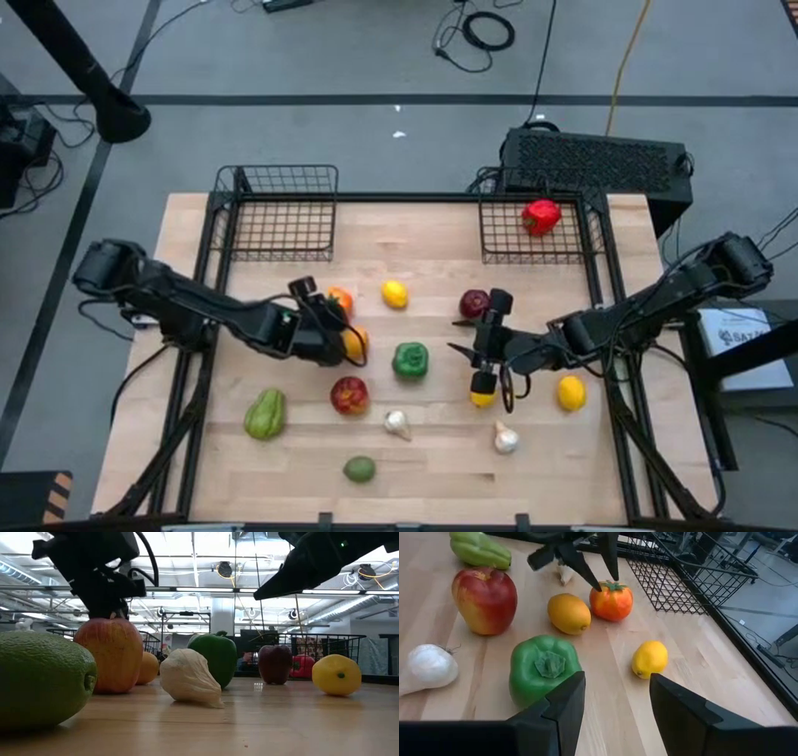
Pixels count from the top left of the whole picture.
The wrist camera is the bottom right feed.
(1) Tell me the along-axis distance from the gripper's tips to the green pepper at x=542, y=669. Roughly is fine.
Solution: 8 cm
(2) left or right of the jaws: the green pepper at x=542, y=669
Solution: Left
